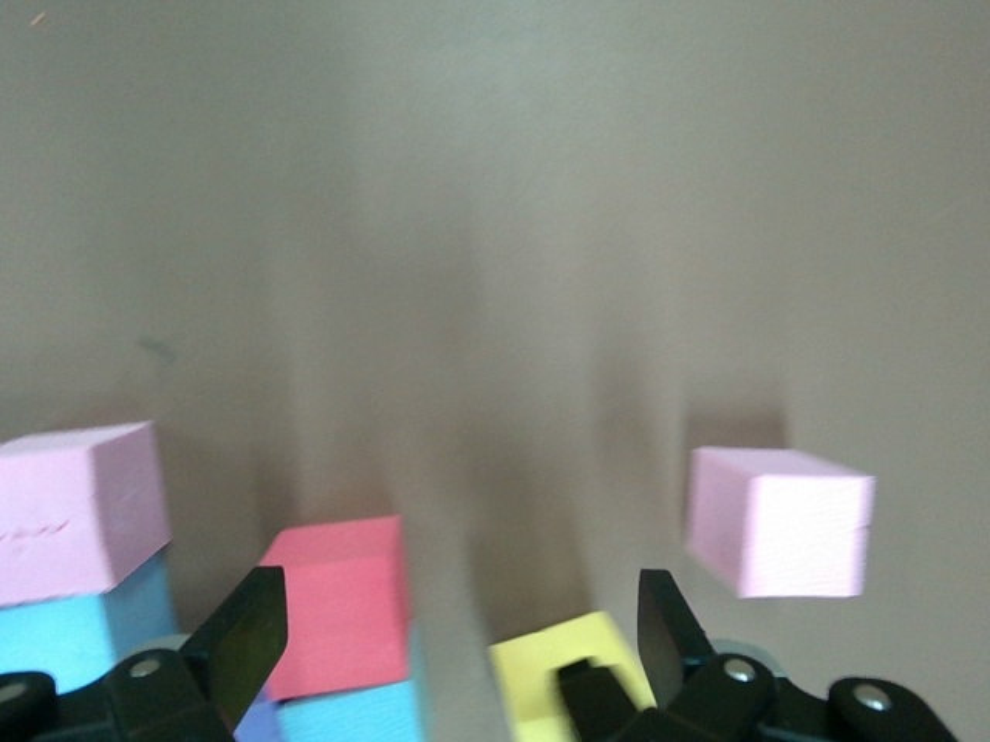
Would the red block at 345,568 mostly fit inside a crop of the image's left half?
yes
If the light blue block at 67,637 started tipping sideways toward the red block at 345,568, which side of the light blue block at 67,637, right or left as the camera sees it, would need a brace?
right
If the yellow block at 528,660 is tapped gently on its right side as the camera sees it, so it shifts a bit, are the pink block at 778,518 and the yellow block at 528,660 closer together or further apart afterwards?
further apart
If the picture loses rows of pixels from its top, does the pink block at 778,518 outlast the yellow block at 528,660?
no
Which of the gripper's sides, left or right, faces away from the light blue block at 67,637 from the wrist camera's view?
right
